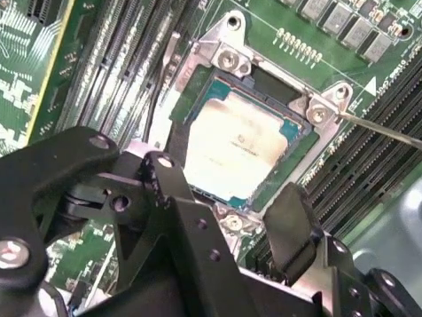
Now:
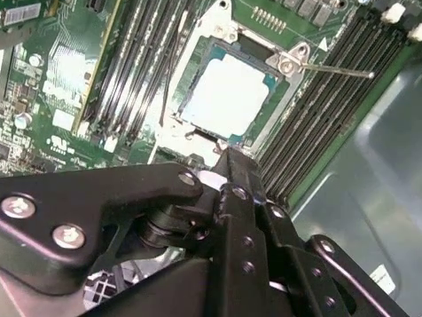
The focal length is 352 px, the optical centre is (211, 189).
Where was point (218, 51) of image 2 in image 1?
[219, 87]
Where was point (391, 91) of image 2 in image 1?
out of view
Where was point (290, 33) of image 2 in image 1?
[326, 68]
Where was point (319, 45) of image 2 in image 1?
[366, 87]
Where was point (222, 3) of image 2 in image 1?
[232, 21]
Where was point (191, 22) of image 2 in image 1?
[186, 45]
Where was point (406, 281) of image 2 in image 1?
out of view
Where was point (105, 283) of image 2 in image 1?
out of view
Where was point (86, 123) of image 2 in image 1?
hidden
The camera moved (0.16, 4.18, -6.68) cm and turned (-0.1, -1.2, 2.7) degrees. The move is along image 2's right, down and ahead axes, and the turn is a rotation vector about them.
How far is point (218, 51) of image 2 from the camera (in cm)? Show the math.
Same point in image 1: (219, 87)
Lens distortion: small
Corrected for the turn = (219, 87) rotated by (0.1, 1.2, -2.7) degrees = (222, 86)
Parallax in y = 86 - 51 = 35 px
Pixels from centre = 86 - 189 = -103 px
Depth = (focal length * move down - pixels from centre * move ahead) / parallax = (352 * 4.18 - (-103) * (-6.68)) / 35 = (1471.36 - 688.04) / 35 = 783.32 / 35 = 22.4 cm
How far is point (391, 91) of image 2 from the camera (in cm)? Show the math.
Same point in image 1: out of view, so can't triangulate
Estimated depth: about 23.3 cm
